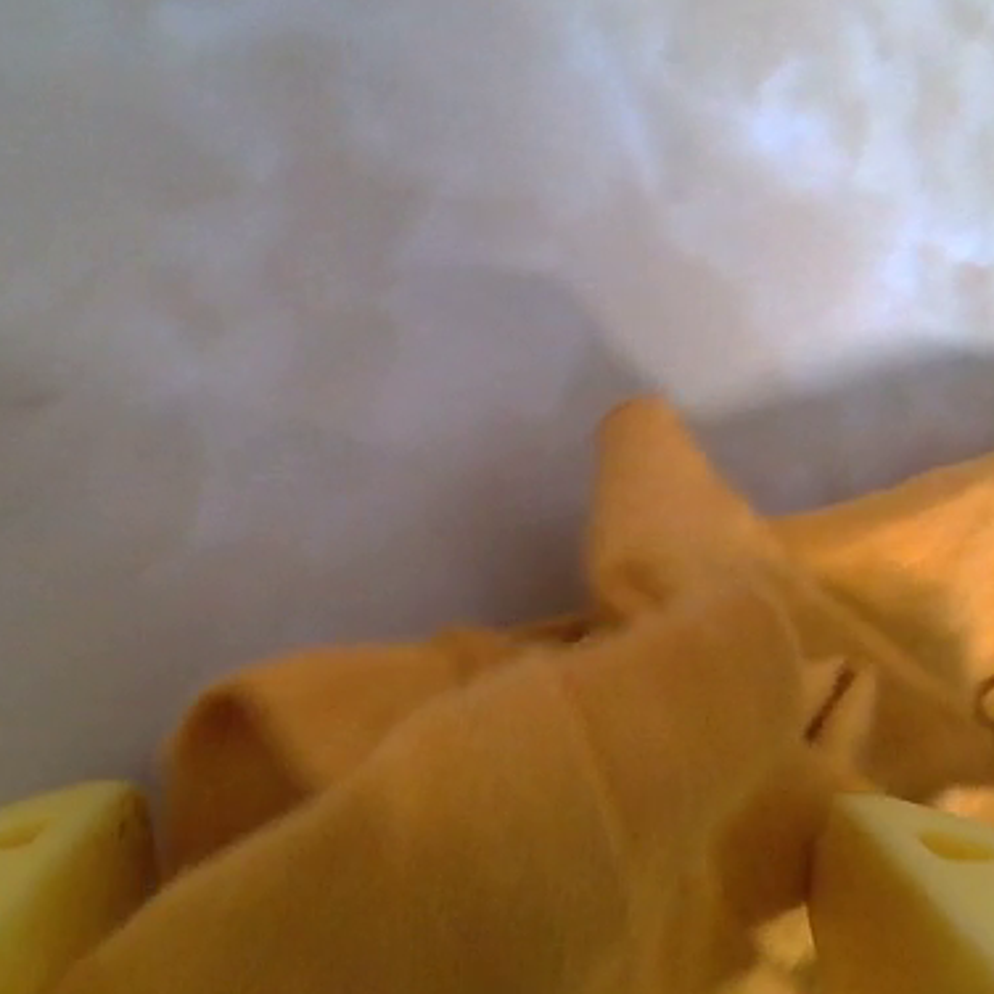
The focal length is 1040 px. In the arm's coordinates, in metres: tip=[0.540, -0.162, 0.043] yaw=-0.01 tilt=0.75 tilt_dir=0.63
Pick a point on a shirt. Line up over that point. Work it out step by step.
Shirt: at (522, 797)
Going straight down, the gripper lands at: (485, 840)
Gap right in the picture: about -0.006 m, after correcting for the viewing angle (in raw pixels, the point is right of the landing spot)
Gap up in the picture: about 0.009 m
Picture right, in the arm's axes = (cos(yaw), sin(yaw)) = (cos(-0.01), sin(-0.01)) = (1.000, -0.010)
Picture up, in the arm's axes = (-sin(yaw), cos(yaw)) = (0.010, 1.000)
Move = gap right * picture right + gap up * picture up = -0.006 * (1.000, -0.010) + 0.009 * (0.010, 1.000) = (-0.006, 0.009) m
New position = tip + move = (0.540, -0.162) + (-0.006, 0.009) = (0.534, -0.153) m
Distance to move = sqrt((-0.006)^2 + 0.009^2) = 0.011 m
Lined up before the move (within 0.02 m)? 0.011 < 0.02, so yes
